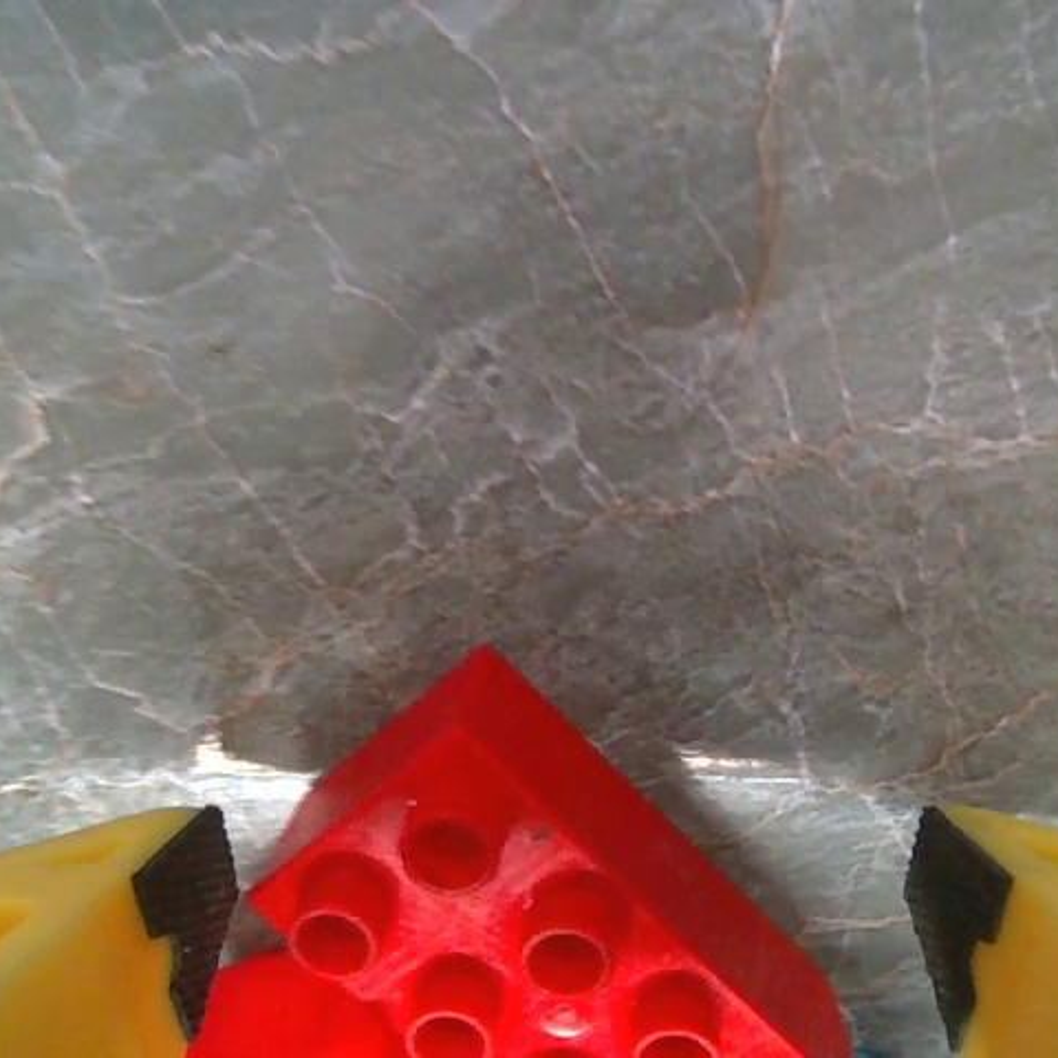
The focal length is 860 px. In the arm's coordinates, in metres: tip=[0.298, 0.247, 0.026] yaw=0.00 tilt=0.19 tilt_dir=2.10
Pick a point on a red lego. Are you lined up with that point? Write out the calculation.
Red lego: at (505, 849)
Where the gripper would land: (570, 845)
Gap right in the image: about -0.006 m
Gap up in the image: about 0.006 m
Image right, in the arm's axes = (cos(yaw), sin(yaw)) = (cos(0.00), sin(0.00)) = (1.000, 0.000)
Image up, in the arm's axes = (-sin(yaw), cos(yaw)) = (0.000, 1.000)
Move = gap right * image right + gap up * image up = -0.006 * (1.000, 0.000) + 0.006 * (0.000, 1.000) = (-0.006, 0.006) m
Goal = tip + move = (0.298, 0.247) + (-0.006, 0.006) = (0.292, 0.253) m
Distance to move = sqrt((-0.006)^2 + 0.006^2) = 0.008 m
Lined up (within 0.02 m)? 0.008 < 0.02, so yes
